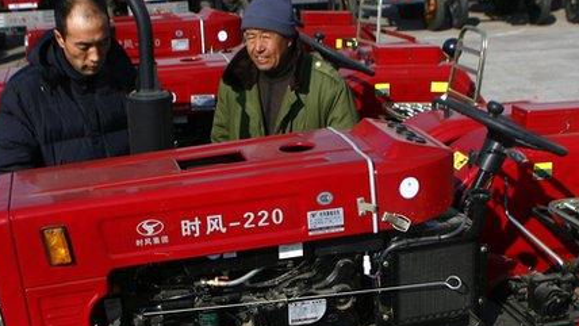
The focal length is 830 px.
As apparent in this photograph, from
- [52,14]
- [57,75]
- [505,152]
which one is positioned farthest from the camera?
[52,14]

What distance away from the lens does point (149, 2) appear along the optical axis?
12.5 meters

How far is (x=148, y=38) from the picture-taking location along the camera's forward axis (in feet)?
7.80

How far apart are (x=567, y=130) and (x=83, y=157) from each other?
6.86ft

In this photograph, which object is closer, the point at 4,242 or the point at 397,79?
the point at 4,242

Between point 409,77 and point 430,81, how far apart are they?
0.50ft

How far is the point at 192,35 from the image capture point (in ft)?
22.4

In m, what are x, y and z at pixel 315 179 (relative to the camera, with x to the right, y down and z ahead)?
(0.07, 0.05, 2.37)

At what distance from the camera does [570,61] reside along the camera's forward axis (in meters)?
10.3

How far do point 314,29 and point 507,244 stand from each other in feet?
12.5

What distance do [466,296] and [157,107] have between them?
112cm

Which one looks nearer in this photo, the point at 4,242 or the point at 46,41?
the point at 4,242

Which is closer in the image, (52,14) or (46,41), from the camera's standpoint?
(46,41)

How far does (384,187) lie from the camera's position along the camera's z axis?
2.42 m

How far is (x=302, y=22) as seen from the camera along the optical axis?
7.28 m

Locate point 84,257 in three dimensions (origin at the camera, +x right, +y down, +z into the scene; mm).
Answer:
(-560, 259, 2234)

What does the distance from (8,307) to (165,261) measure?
1.47 feet

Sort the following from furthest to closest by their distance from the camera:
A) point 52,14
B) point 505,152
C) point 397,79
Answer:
1. point 52,14
2. point 397,79
3. point 505,152

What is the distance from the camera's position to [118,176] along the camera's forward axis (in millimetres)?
2438

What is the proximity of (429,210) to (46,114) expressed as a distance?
1513 mm

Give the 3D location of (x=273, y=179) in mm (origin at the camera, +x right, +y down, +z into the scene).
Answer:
(-44, 48, 2343)

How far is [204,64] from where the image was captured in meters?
5.31

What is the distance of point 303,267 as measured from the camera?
2492mm
